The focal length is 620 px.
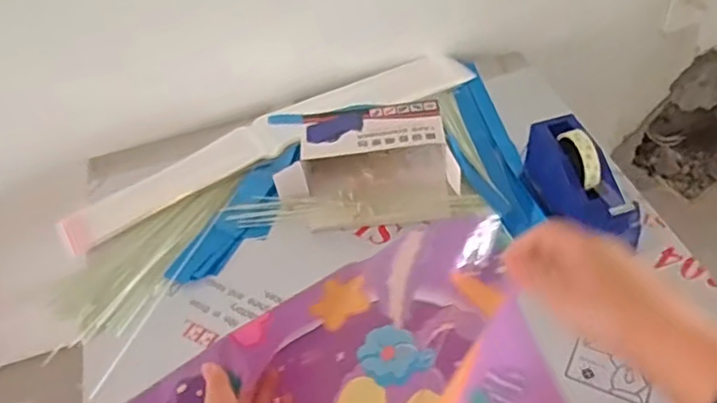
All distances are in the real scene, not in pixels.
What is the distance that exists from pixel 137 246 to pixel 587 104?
0.915 meters

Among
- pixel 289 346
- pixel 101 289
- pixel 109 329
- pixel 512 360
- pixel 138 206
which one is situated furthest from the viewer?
pixel 138 206

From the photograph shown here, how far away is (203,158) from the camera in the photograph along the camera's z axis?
38.99 inches

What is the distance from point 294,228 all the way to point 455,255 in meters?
0.364

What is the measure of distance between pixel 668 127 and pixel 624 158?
26.6 cm

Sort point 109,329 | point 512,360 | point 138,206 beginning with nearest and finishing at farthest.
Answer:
point 512,360, point 109,329, point 138,206

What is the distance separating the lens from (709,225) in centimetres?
135.0

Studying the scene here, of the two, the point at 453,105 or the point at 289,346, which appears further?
the point at 453,105

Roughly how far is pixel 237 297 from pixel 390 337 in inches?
13.12

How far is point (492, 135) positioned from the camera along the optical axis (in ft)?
3.224

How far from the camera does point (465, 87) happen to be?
106.7 cm

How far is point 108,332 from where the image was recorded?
777mm

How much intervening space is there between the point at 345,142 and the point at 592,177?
0.342m

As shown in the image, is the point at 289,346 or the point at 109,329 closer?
the point at 289,346

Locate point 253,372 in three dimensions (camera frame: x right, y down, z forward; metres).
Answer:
(-0.090, 0.146, 0.516)

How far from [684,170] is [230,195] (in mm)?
1076

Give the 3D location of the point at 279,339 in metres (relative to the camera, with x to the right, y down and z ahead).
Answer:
(-0.069, 0.122, 0.536)

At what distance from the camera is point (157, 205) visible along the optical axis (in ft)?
3.176

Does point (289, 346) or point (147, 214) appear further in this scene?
point (147, 214)

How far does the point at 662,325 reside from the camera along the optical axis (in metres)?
0.341

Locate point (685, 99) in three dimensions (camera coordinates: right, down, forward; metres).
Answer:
(0.734, -0.225, 1.390)

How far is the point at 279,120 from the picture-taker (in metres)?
1.012

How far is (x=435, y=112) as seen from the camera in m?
0.931
